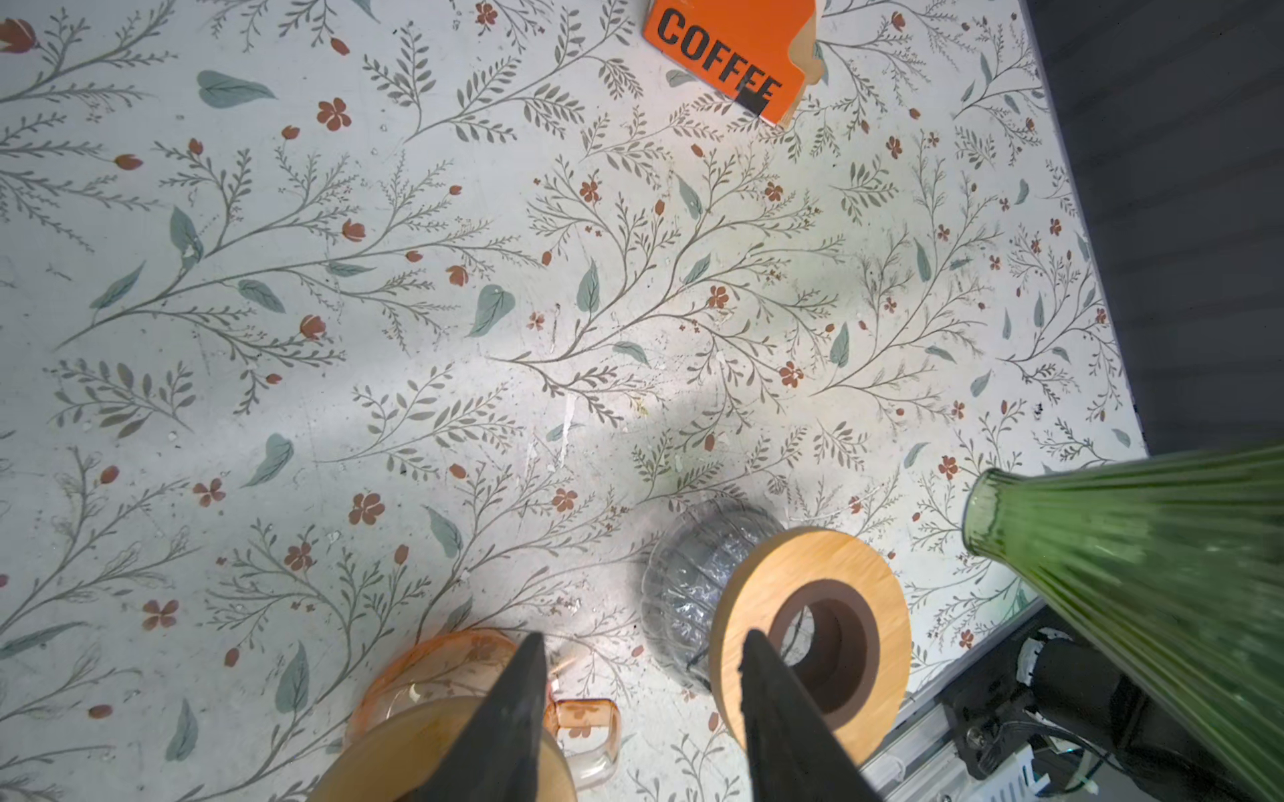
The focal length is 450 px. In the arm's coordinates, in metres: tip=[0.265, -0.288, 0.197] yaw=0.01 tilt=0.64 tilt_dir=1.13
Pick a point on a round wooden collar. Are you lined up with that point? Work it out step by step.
Round wooden collar: pixel (813, 569)
Where the gripper would land if lowered straight down: (542, 527)
Offset right in the image ≈ 0.106 m
Offset up in the image ≈ -0.007 m
Image right, in the arm's axes = (cos(yaw), sin(yaw)) = (cos(0.01), sin(0.01)) = (1.000, 0.010)
Image up, in the arm's axes = (-sin(yaw), cos(yaw)) = (-0.010, 1.000)
Move = offset right · image right + offset up · image up = 0.106 · (1.000, 0.010) + (-0.007) · (-0.010, 1.000) = (0.106, -0.006) m
Target = tip + move = (0.265, -0.288) + (0.106, -0.006) = (0.371, -0.294) m
Length of the move = √(0.106² + (-0.006)²) = 0.106 m
Lined up (within 0.02 m)? 0.106 ≥ 0.02, so no
